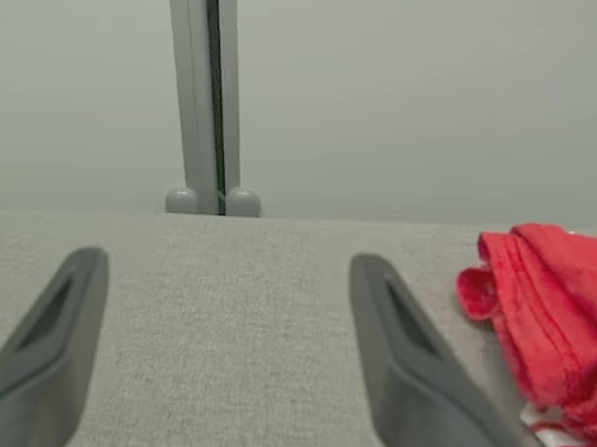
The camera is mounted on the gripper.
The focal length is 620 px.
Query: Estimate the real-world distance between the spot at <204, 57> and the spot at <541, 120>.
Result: The straight-line distance between the spot at <204, 57> and the spot at <541, 120> is 348 mm.
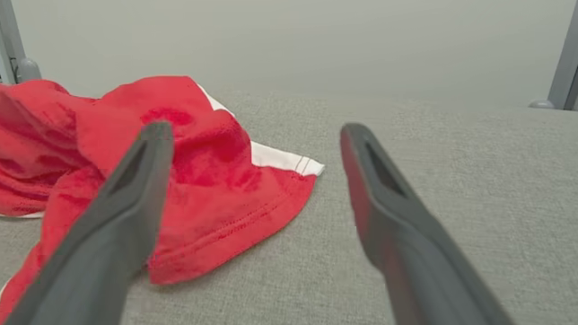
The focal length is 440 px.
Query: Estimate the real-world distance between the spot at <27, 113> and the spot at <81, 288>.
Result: The straight-line distance between the spot at <27, 113> and the spot at <81, 288> is 234 mm.
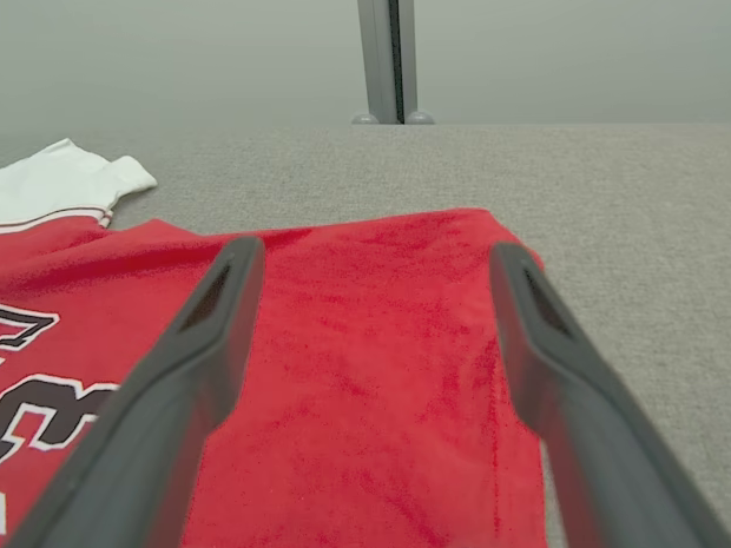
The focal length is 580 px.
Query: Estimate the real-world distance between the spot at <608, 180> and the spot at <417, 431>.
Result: The straight-line distance between the spot at <608, 180> and the spot at <417, 431> is 209 mm.
